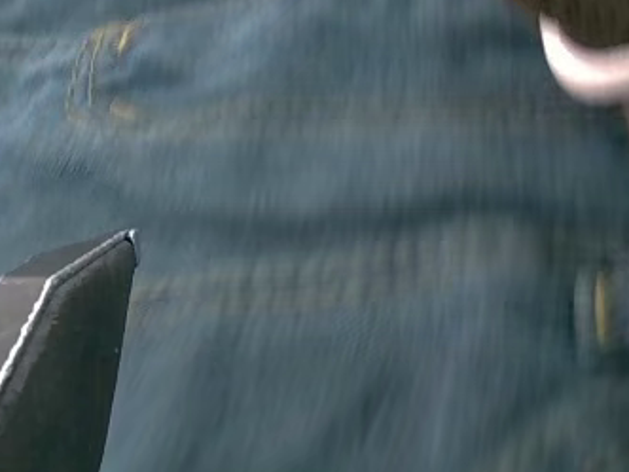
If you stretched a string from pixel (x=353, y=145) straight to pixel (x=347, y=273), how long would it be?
27 millimeters
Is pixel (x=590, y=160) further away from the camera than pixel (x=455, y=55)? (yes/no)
no
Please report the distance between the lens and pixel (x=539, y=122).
131 millimeters
